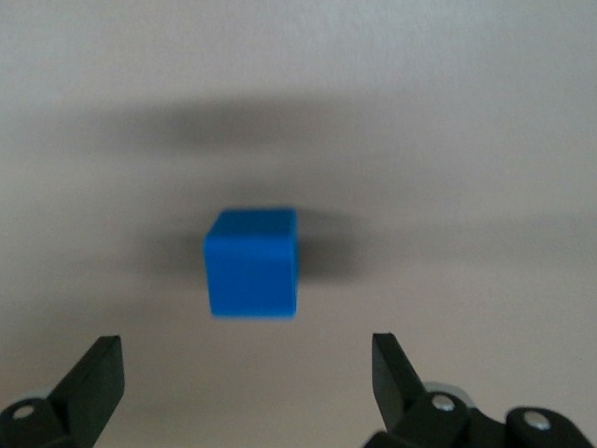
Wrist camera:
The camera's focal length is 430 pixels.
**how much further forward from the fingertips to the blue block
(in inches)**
2.6

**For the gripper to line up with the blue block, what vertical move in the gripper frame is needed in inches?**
up: 0.7

